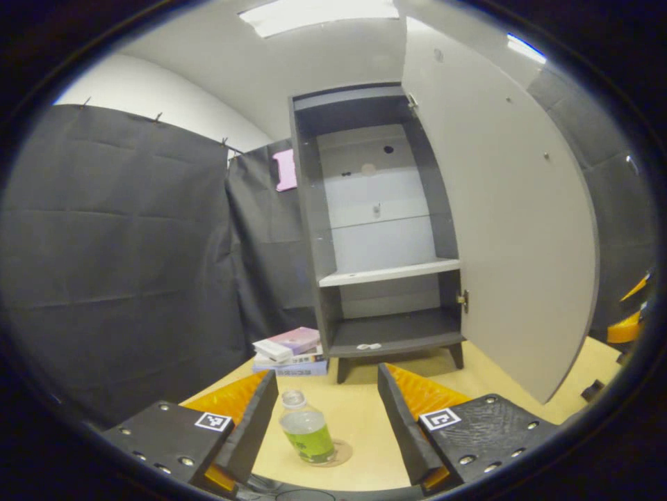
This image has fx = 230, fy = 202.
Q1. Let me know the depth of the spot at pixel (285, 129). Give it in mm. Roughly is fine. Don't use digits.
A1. two thousand eight hundred forty-four millimetres

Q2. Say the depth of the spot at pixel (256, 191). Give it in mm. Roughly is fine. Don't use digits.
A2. one thousand three hundred eleven millimetres

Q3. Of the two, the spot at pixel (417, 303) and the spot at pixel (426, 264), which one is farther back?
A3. the spot at pixel (417, 303)

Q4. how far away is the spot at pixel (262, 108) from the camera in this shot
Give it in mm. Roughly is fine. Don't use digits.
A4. two thousand two hundred forty-four millimetres

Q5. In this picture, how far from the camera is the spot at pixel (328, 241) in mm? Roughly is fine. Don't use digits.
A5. seven hundred twenty-seven millimetres

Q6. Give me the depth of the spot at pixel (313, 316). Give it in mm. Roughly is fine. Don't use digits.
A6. one thousand ninety-eight millimetres

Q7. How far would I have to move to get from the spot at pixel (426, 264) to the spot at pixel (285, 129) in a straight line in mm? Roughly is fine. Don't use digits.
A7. three thousand two hundred sixty-seven millimetres

